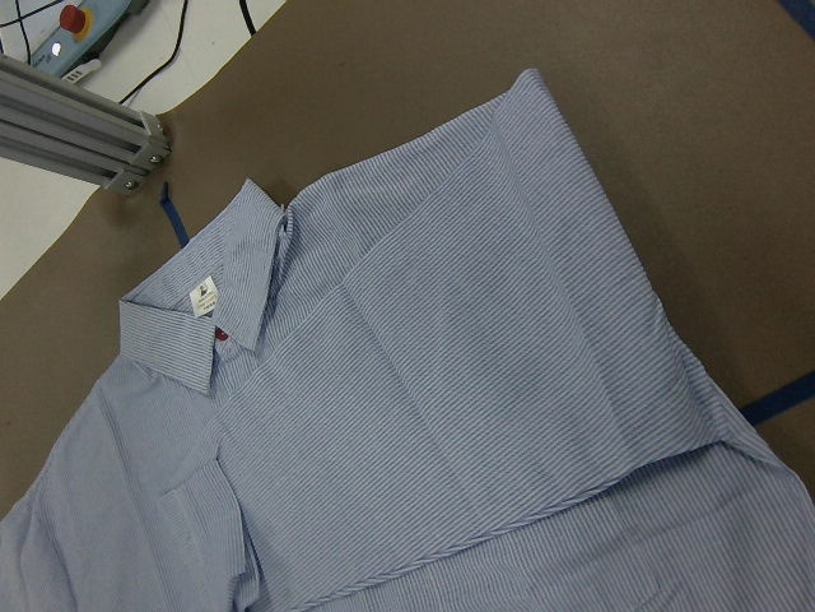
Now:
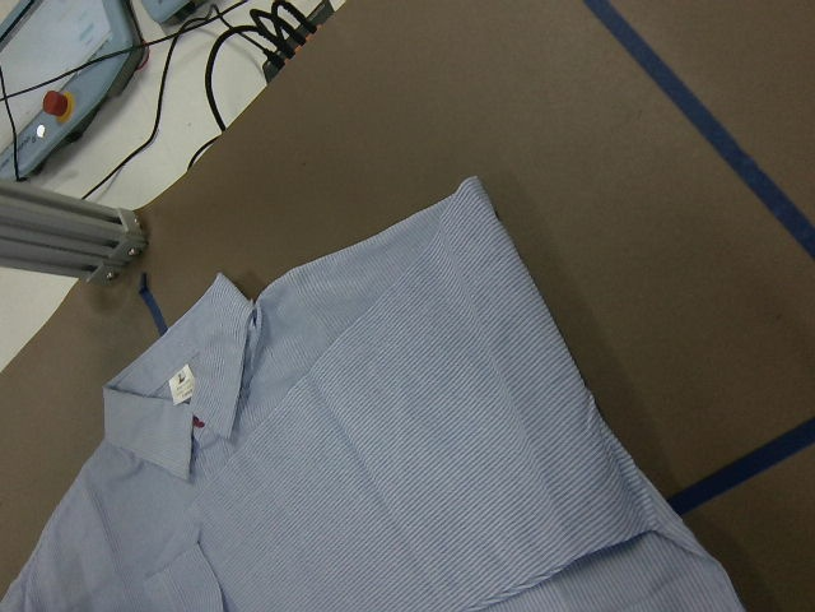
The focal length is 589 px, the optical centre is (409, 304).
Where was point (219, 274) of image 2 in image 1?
[247, 180]
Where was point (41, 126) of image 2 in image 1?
[56, 45]
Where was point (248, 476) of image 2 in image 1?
[274, 390]
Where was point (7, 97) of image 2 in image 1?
[21, 18]
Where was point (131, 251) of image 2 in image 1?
[153, 158]
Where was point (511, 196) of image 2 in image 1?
[574, 90]
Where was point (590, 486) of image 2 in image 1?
[654, 392]
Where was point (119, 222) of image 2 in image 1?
[141, 125]
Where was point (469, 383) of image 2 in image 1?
[520, 288]
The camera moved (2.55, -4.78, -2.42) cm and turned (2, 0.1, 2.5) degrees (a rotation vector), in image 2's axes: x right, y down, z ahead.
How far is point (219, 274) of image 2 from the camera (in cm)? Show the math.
Match in image 1: (247, 180)
Lens distortion: small
With the camera's turn undone = (247, 180) rotated by (-2, -0.1, -2.5) degrees = (242, 208)
Disparity in y = 208 − 274 = -66 px
Pixels from centre = 208 − 304 = -96 px
Depth = (focal length × move down − pixels from centre × move ahead) / disparity = (589 × (-4.78) − (-96) × (-2.42)) / (-66) = (-2815.42 − 232.32) / (-66) = -3047.74 / (-66) = 46.2 cm
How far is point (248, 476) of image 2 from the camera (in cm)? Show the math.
Match in image 1: (274, 390)
Lens distortion: small
With the camera's turn undone = (274, 390) rotated by (-2, -0.1, -2.5) degrees = (276, 417)
Disparity in y = 417 − 476 = -59 px
Pixels from centre = 417 − 304 = 113 px
Depth = (focal length × move down − pixels from centre × move ahead) / disparity = (589 × (-4.78) − 113 × (-2.42)) / (-59) = (-2815.42 − (-273.46)) / (-59) = -2541.96 / (-59) = 43.1 cm
